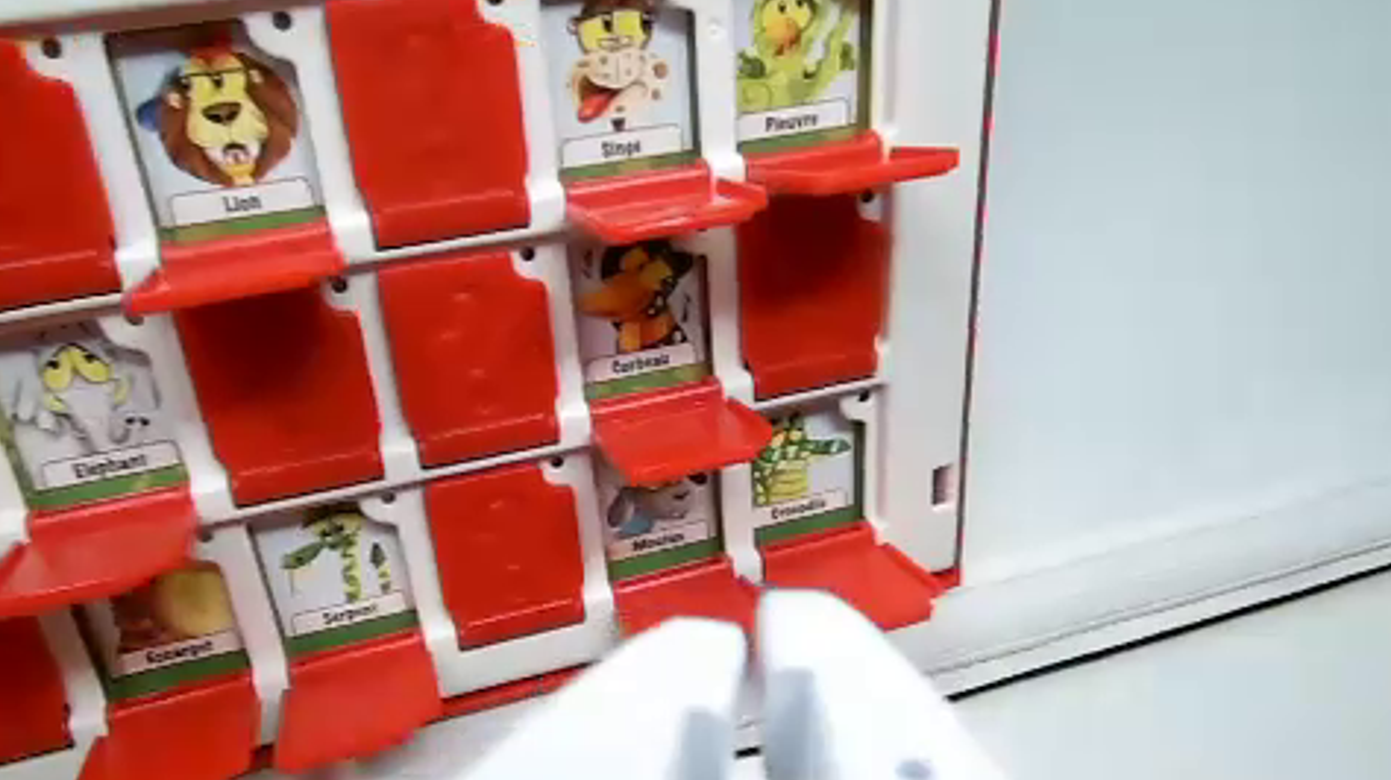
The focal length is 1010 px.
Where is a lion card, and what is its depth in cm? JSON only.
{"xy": [215, 115], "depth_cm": 15.5}
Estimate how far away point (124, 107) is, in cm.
15.0
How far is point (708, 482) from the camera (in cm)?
20.7
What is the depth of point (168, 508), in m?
0.169
